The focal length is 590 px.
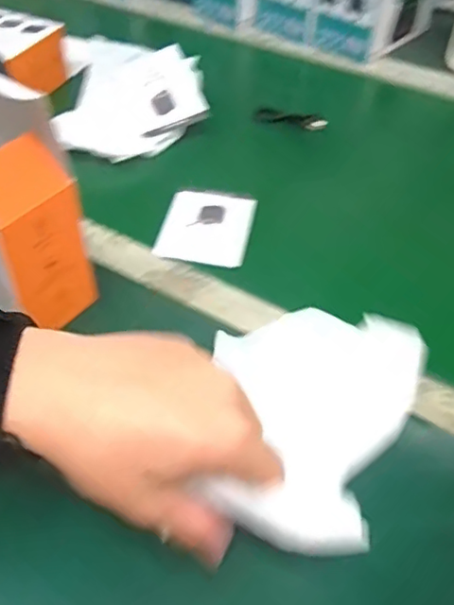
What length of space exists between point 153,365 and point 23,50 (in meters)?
0.510

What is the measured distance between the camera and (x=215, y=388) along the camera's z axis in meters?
0.254

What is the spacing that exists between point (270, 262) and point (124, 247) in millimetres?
327

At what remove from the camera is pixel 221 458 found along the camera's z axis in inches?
9.82

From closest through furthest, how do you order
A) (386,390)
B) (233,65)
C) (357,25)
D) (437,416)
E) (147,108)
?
1. (386,390)
2. (437,416)
3. (147,108)
4. (357,25)
5. (233,65)

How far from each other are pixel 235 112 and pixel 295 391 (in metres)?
0.543

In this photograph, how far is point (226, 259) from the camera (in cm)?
49.8

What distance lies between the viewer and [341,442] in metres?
0.331

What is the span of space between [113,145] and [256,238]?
267 mm

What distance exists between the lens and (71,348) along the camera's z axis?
9.82 inches

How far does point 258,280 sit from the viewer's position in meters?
0.787

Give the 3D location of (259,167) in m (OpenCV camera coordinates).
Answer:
(0.043, -0.179, 0.789)

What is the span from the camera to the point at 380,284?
0.761m

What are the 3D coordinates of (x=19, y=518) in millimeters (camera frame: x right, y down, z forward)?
(-133, 139, 372)

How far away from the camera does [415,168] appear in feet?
2.426

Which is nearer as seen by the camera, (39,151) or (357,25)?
(39,151)

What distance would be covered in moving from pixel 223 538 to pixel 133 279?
9.42 inches

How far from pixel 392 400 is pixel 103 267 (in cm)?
24.5

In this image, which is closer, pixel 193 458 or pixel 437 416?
pixel 193 458

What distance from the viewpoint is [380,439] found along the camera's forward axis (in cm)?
32.4

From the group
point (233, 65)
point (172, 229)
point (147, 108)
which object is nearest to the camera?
point (172, 229)

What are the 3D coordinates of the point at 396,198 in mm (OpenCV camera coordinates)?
(211, -129, 750)

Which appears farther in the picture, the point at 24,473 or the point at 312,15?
the point at 312,15
